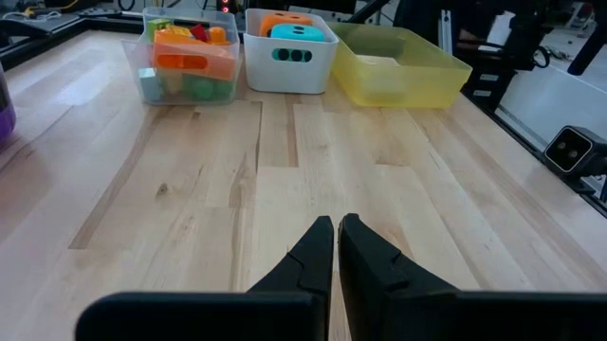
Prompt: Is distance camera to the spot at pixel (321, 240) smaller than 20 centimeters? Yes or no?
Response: yes

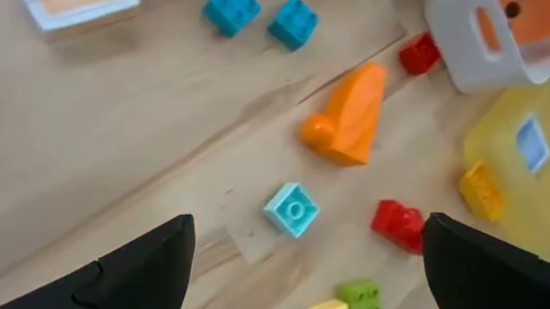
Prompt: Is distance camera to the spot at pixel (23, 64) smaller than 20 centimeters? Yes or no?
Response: no

